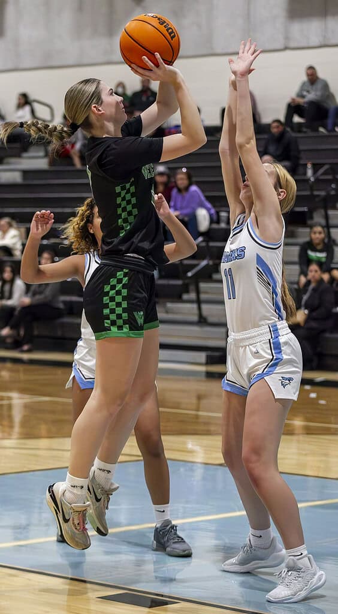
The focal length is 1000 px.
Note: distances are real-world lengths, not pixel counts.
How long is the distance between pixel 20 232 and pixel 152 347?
11710 millimetres

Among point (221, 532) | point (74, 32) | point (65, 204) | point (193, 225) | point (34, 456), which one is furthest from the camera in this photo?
point (74, 32)

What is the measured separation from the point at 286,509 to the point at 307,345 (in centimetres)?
801

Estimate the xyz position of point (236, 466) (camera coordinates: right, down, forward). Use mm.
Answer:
(276, 651, 4105)

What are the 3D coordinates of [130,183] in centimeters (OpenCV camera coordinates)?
(-15, -48, 392)

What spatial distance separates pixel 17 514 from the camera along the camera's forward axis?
5.02 meters

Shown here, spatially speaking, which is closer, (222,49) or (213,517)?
(213,517)

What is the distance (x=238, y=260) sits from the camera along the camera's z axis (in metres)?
3.94

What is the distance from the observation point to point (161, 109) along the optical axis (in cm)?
433

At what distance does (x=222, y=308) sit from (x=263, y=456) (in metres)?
9.54

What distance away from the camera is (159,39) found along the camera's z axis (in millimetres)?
4129

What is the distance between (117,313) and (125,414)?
479 millimetres

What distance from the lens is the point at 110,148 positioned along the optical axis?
151 inches

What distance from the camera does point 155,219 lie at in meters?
4.03

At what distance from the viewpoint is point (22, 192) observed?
1792cm

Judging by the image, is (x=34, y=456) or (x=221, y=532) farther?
(x=34, y=456)

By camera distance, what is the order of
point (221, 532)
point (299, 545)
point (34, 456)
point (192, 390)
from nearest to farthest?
point (299, 545) < point (221, 532) < point (34, 456) < point (192, 390)

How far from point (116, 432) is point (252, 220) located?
104cm

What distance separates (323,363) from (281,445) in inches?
197

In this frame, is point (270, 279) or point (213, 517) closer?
point (270, 279)

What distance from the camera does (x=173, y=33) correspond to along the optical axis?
13.8 ft

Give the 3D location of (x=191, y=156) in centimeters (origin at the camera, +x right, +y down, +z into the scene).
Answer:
(37, -250, 1661)

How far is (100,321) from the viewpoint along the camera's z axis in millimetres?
3918
